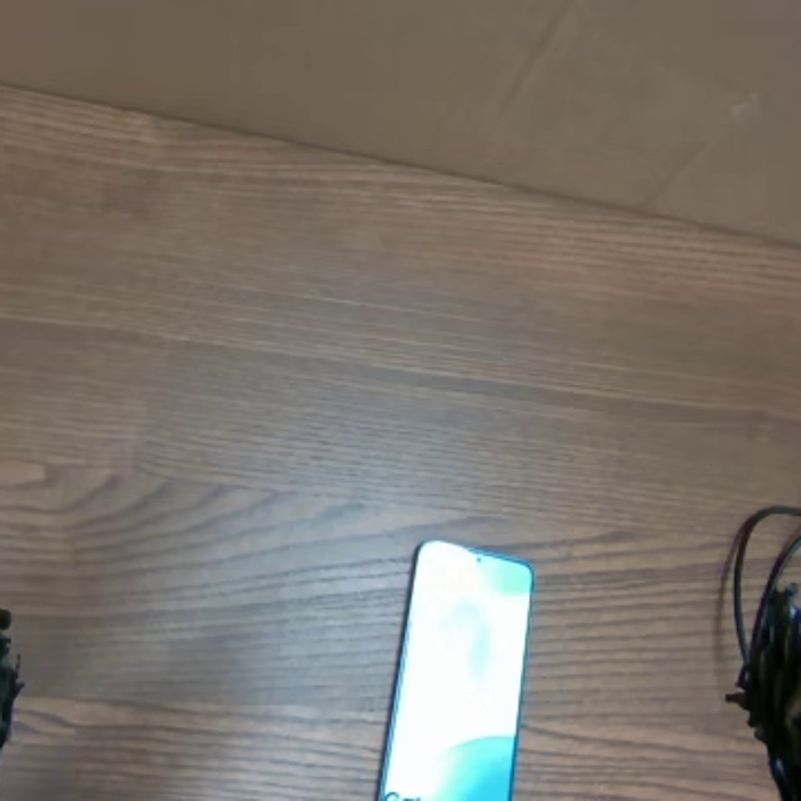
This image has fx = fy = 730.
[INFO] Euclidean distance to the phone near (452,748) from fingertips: 36 cm.
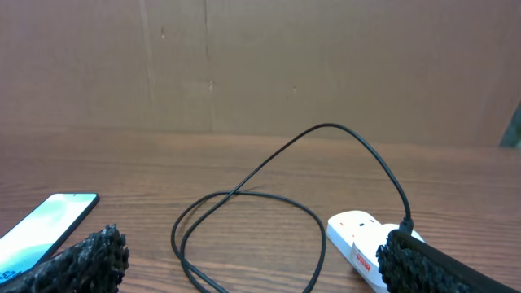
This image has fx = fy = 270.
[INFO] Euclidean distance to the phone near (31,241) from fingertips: 37 cm.
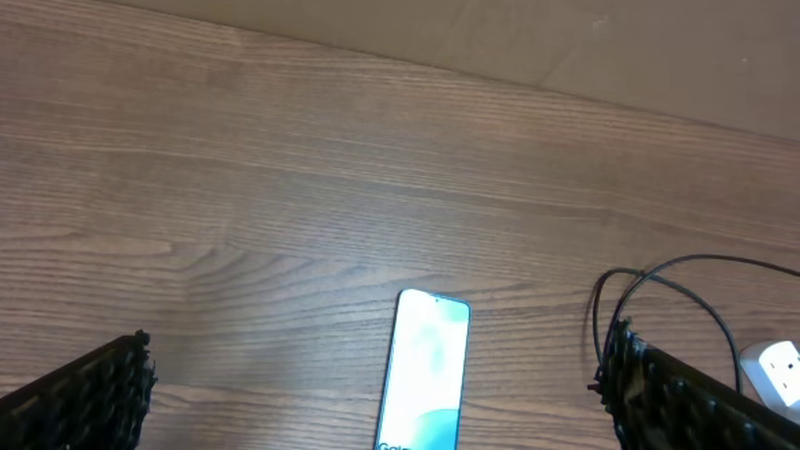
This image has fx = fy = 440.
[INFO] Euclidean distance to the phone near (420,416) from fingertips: 35 cm.
